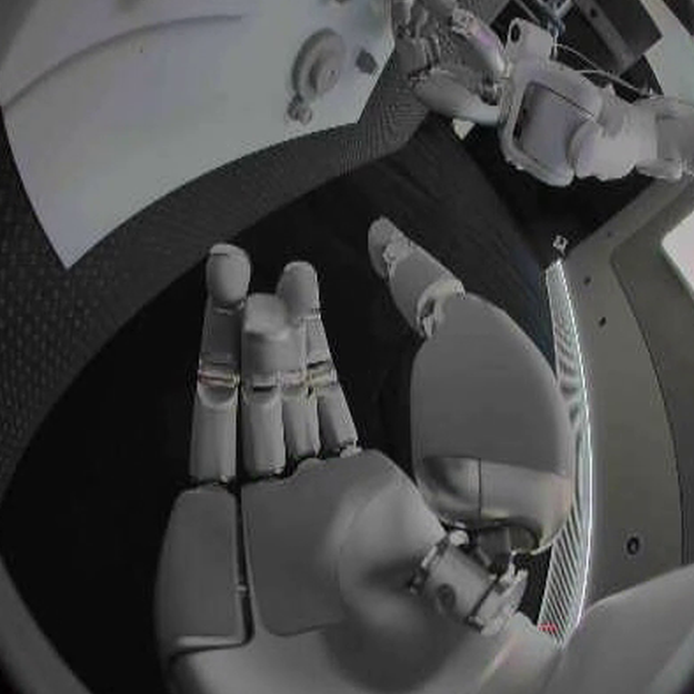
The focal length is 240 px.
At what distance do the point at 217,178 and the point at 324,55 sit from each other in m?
0.14

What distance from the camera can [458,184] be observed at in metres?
1.75

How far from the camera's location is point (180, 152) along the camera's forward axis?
0.13m

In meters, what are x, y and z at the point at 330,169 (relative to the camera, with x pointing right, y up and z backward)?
(-0.033, 0.256, -0.383)

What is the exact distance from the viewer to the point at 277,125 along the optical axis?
0.19 metres

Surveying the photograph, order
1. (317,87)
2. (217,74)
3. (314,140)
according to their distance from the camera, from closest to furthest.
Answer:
1. (217,74)
2. (317,87)
3. (314,140)

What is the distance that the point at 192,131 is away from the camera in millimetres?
123

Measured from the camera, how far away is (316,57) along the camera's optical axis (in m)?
0.14

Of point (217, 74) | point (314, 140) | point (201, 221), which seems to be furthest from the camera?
point (314, 140)

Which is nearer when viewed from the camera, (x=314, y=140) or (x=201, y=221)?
(x=201, y=221)

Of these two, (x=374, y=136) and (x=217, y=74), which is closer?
(x=217, y=74)

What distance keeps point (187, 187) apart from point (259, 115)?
0.08m

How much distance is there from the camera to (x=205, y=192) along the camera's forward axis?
192mm

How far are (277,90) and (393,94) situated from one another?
29.3 centimetres

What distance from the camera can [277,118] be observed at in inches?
7.18

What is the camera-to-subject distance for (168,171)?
130 millimetres

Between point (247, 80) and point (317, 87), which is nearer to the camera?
point (247, 80)

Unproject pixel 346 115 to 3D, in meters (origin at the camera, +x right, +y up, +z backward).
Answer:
(-0.005, 0.256, -0.267)

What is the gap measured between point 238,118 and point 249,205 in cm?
12.6

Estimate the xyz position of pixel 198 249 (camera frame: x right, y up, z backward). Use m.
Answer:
(-0.176, 0.087, -0.239)

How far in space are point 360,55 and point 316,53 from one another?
9.0 centimetres

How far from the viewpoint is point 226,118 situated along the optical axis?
13.8 centimetres

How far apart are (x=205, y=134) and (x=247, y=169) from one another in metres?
0.09
